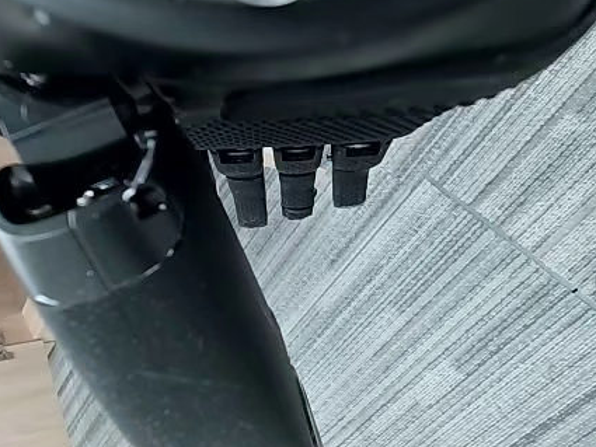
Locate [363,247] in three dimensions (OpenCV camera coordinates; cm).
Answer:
(9.9, 3.7, 65.8)

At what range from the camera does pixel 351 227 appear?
0.67 metres

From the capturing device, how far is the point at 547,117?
54.4cm

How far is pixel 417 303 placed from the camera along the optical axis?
614 millimetres

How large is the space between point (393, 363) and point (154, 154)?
2.070 ft

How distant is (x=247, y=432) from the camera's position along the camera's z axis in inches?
2.95

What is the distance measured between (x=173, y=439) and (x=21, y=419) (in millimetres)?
1140

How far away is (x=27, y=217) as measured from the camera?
0.05 meters

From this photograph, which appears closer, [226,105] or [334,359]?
[226,105]

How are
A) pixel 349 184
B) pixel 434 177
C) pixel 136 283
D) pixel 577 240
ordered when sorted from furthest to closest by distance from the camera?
pixel 434 177
pixel 577 240
pixel 349 184
pixel 136 283

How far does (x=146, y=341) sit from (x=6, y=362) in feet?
3.88

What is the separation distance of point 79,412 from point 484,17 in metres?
1.27

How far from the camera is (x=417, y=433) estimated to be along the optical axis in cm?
60.7

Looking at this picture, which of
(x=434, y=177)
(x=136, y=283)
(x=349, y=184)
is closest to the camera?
(x=136, y=283)

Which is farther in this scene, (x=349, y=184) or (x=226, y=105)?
(x=349, y=184)

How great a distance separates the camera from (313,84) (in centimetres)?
5.7

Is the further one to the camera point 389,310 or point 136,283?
point 389,310

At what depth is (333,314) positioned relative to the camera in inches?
26.87

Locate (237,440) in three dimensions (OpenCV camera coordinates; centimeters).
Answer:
(-1.1, 4.0, 7.5)

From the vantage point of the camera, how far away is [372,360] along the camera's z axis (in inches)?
25.43

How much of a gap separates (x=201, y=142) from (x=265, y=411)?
5.1 centimetres

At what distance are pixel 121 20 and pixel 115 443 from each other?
1.19 m

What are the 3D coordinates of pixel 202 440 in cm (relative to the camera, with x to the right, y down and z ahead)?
(-1.7, 3.9, 7.2)
